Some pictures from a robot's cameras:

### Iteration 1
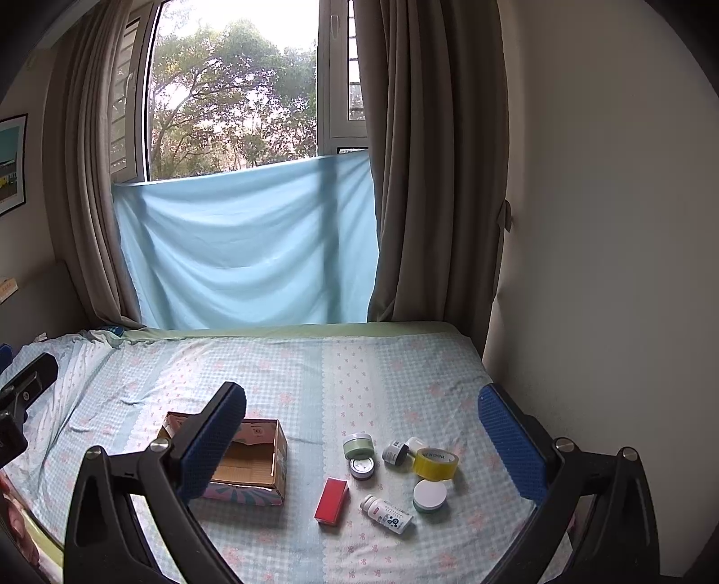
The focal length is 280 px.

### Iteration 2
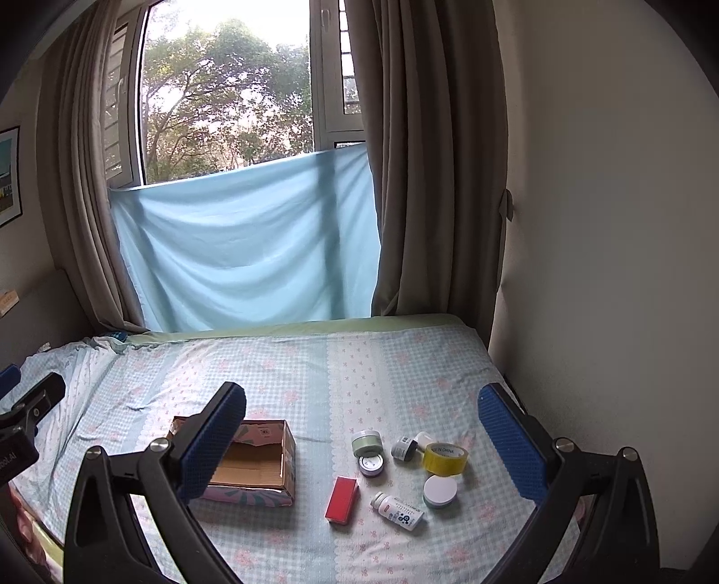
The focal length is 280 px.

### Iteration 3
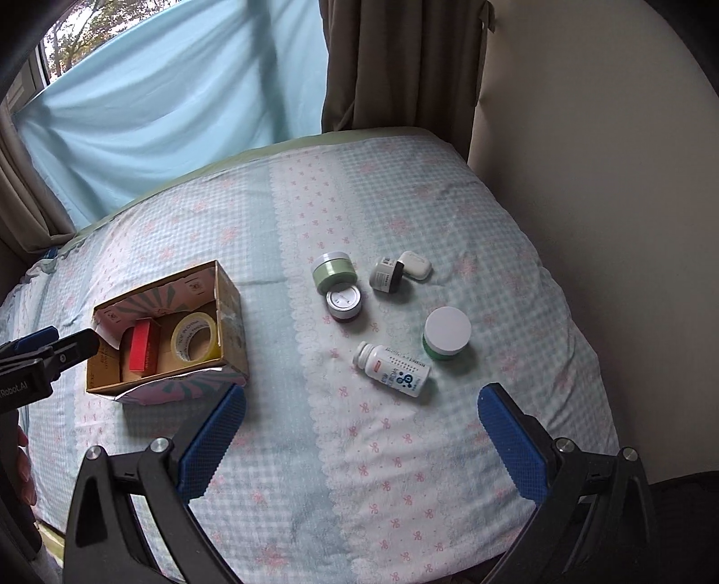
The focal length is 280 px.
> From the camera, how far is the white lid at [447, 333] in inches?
14.6in.
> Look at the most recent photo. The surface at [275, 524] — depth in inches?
11.3in.
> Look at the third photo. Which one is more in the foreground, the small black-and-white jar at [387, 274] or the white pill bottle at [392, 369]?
The white pill bottle.
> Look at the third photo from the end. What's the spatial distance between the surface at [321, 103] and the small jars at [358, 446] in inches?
45.0in.
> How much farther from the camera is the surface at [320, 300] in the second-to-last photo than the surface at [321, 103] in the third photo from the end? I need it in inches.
15.1in.
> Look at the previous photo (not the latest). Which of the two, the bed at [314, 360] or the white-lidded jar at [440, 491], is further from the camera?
The bed.
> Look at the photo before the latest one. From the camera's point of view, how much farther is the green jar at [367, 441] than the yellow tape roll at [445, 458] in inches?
3.2in.
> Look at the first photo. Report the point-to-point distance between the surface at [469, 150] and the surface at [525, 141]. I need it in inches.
8.0in.
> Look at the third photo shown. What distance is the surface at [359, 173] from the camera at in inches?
23.6in.
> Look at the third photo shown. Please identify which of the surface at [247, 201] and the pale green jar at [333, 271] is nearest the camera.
The pale green jar at [333, 271].
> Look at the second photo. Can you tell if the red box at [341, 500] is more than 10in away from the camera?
Yes.
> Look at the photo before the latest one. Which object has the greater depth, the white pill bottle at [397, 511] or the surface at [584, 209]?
The surface at [584, 209].
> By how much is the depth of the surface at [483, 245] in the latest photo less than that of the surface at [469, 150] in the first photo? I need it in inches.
10.4in.
